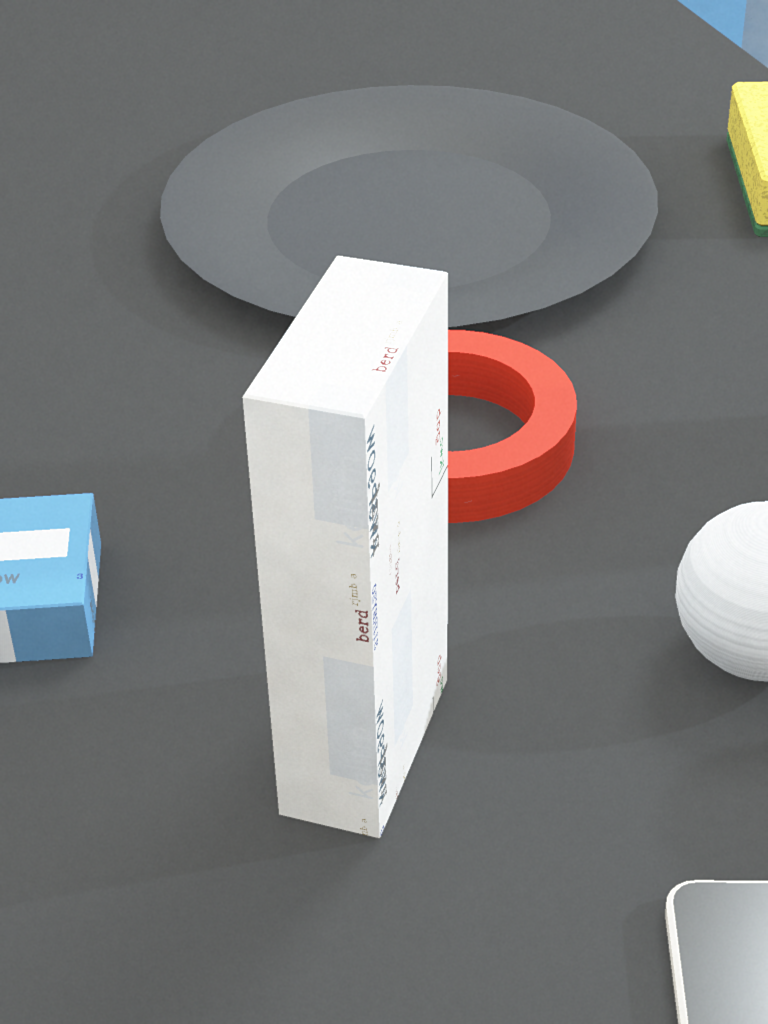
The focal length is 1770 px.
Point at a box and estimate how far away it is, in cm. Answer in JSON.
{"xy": [353, 537], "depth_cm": 53.1}
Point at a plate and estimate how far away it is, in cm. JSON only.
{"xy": [412, 198], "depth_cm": 96.0}
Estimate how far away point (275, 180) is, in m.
0.975
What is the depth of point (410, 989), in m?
0.565
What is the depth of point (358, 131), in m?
1.011
